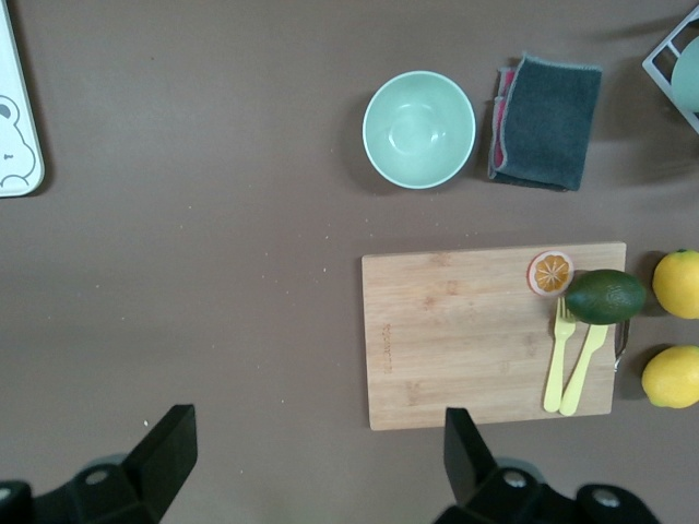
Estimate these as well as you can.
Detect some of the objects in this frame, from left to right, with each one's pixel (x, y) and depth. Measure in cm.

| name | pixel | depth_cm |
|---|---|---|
| white bear tray | [21, 161] | 48.6 |
| mint green bowl | [418, 128] | 48.1 |
| wooden cutting board | [468, 329] | 53.5 |
| folded dark green towel | [543, 115] | 47.7 |
| orange slice | [549, 274] | 51.9 |
| yellow fork | [565, 323] | 53.0 |
| green avocado | [604, 296] | 47.0 |
| yellow lemon | [671, 379] | 52.7 |

